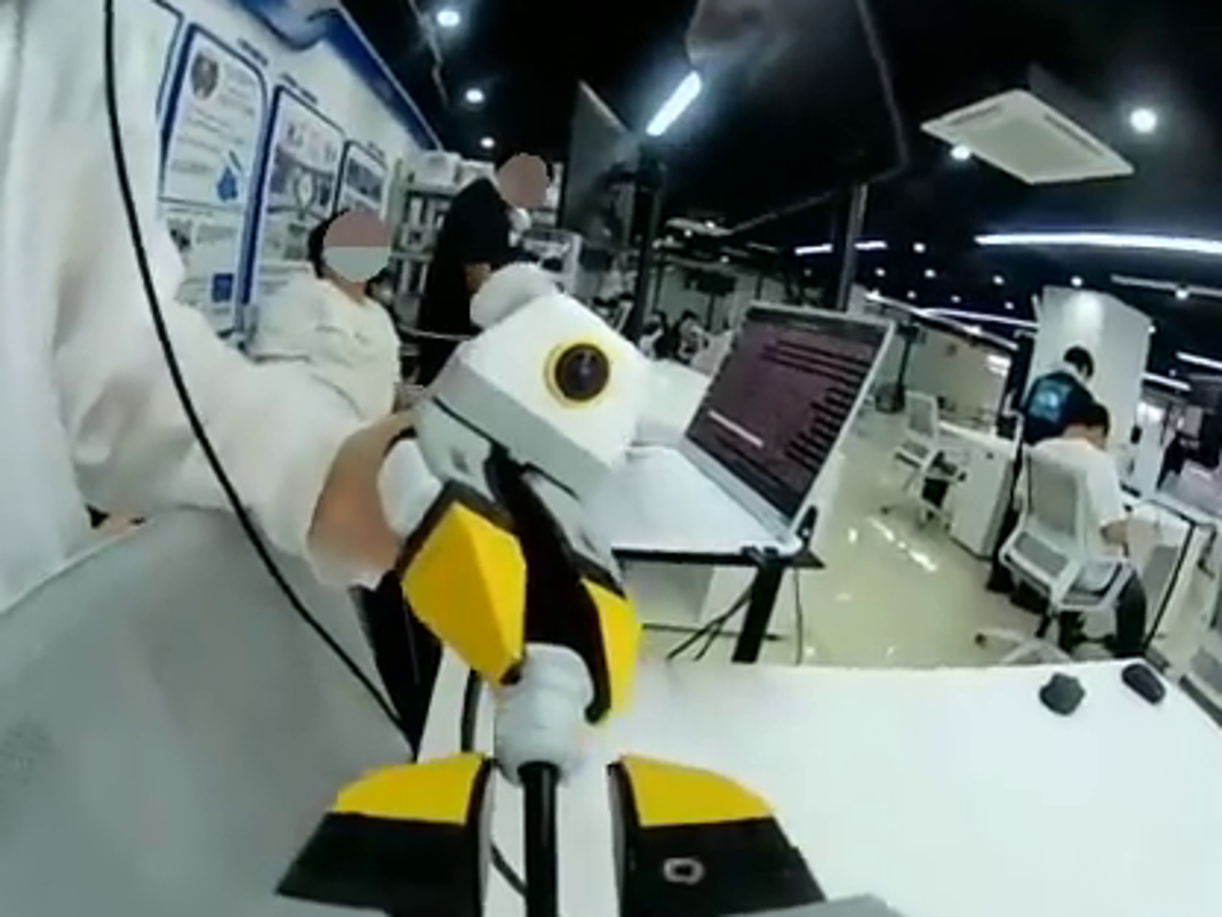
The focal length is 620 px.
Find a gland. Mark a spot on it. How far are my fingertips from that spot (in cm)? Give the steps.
Where the fingertips would meet: pixel (579, 769), depth ~ 12.5 cm
Gland: pixel (541, 712), depth ~ 11.9 cm
Ahead = object depth - fingertip depth = 11.9 - 12.5 = -0.6 cm
Right of the fingertips ~ -0.8 cm
Down from the fingertips ~ -1.6 cm
Distance = sqrt(ahead**2 + right**2 + down**2) = sqrt((-0.6)**2 + (-0.8)**2 + (-1.6)**2) = 1.9 cm
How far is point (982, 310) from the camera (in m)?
5.114
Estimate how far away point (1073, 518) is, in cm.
180.2
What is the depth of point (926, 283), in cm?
534.7
